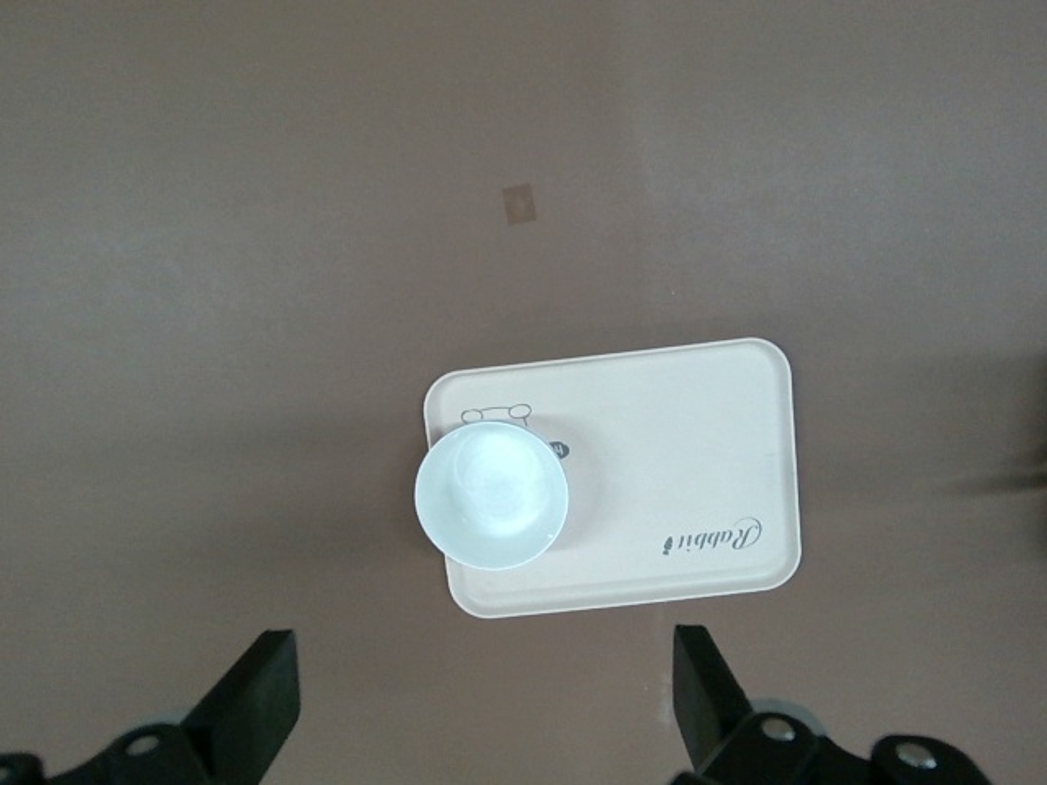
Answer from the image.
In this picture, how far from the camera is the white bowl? Roughly 52.8 cm.
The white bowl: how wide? Roughly 11.8 cm.
